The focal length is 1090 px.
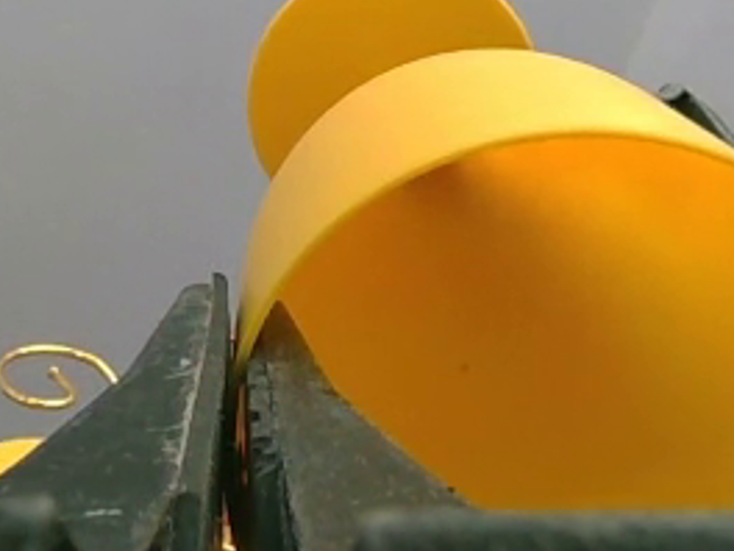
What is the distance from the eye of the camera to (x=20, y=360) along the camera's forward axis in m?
0.89

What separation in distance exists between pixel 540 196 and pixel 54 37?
66.4 centimetres

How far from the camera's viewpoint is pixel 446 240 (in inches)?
7.93

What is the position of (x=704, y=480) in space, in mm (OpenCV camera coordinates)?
(49, 30, 169)

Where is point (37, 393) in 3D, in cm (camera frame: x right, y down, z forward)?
(-28.2, 10.1, 91.8)

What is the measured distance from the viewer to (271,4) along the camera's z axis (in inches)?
34.39

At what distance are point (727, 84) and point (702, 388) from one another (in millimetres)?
903

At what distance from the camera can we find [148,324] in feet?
3.13

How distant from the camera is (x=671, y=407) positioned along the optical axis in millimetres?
178

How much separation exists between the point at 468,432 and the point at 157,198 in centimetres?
74.3

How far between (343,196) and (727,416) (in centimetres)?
7.7

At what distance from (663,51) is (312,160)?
0.99m

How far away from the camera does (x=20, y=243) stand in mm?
847

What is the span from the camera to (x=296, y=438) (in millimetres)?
95

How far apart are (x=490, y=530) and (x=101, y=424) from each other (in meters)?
0.07

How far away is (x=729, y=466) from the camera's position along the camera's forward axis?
16.8 centimetres

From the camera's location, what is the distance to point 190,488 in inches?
3.36

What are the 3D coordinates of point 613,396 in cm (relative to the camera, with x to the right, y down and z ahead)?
(4.0, 1.9, 18.5)
